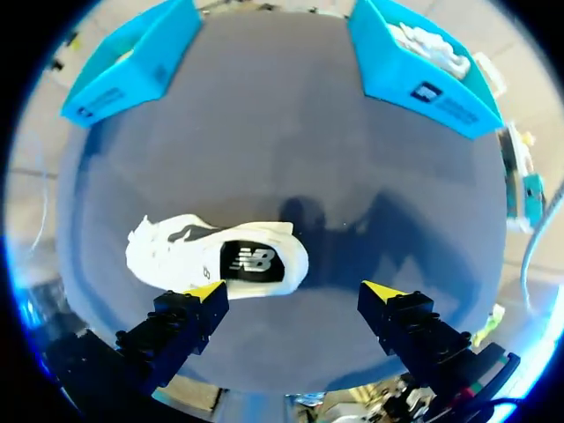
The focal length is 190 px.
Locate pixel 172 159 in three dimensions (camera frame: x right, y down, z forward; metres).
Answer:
(-0.210, -0.098, 0.258)

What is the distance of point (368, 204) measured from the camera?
0.931ft

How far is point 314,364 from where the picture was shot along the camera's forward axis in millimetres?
280

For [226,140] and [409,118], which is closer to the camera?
[226,140]

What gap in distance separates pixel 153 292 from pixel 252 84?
1.408ft

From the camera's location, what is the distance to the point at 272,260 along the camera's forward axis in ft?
0.772

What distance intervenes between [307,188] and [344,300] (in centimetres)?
19.6

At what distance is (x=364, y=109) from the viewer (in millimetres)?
282

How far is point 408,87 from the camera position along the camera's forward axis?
22.3 centimetres

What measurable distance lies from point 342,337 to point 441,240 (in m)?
0.282

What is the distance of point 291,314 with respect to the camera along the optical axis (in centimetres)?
27.7

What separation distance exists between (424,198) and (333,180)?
191 mm

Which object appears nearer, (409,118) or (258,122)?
(258,122)

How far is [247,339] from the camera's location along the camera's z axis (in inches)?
10.68

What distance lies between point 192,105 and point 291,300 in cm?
38.6

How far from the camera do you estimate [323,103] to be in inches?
10.87

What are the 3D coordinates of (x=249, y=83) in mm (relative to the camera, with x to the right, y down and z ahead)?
(-81, -242, 265)

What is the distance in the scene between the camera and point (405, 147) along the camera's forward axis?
0.289 m

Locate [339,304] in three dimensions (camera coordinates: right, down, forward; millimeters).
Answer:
(76, 148, 283)

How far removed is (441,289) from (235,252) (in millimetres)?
437
